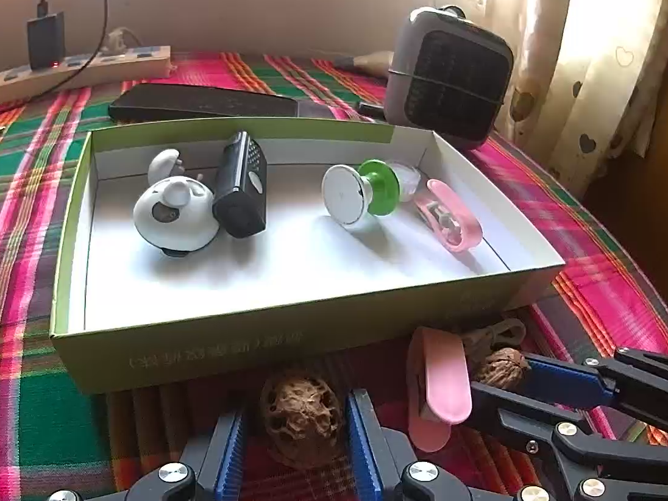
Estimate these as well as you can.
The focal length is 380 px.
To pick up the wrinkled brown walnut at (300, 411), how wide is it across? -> about 2.4 cm
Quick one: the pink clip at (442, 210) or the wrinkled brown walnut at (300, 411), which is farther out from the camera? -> the pink clip
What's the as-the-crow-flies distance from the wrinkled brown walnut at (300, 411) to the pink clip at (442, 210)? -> about 15.8 cm
